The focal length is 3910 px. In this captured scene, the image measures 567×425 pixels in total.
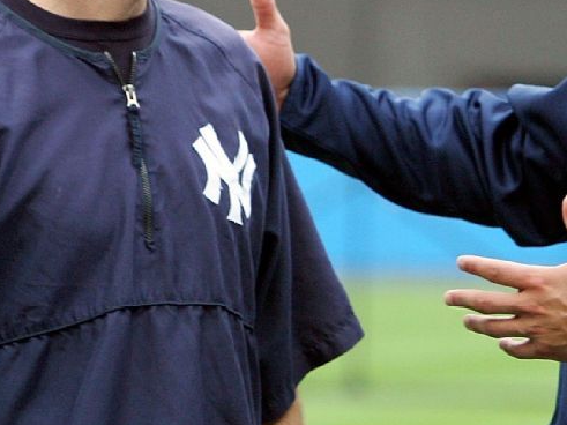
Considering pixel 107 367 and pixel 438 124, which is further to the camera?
pixel 438 124

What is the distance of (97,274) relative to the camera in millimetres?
6628

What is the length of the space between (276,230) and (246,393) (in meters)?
0.55

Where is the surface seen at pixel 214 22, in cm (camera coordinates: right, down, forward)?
(-13, -37, 760)

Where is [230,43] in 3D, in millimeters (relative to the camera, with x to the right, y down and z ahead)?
(-103, -327, 7555)

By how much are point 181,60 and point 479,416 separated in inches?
772

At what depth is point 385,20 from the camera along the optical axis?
43452 mm

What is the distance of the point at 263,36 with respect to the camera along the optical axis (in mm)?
8725

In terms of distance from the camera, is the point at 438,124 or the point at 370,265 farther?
the point at 370,265

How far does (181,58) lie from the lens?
7203mm

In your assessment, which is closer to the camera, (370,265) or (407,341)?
(407,341)

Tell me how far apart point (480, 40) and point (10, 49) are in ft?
123

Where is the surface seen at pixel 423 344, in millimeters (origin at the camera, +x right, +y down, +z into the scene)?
(1230, 1164, 34415)

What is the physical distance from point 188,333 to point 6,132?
49cm

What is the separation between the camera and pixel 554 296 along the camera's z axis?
22.8ft

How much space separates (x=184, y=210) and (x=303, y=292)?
94 cm

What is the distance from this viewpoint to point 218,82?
7323 millimetres

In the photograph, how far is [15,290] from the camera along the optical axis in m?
6.57

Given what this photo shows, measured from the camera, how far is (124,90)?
6.87 meters

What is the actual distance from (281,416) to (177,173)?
2.72 ft

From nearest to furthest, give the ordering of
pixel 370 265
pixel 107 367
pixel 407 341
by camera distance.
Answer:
pixel 107 367 < pixel 407 341 < pixel 370 265

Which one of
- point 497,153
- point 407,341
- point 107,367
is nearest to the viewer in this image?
point 107,367

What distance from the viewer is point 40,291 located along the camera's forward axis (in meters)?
6.58
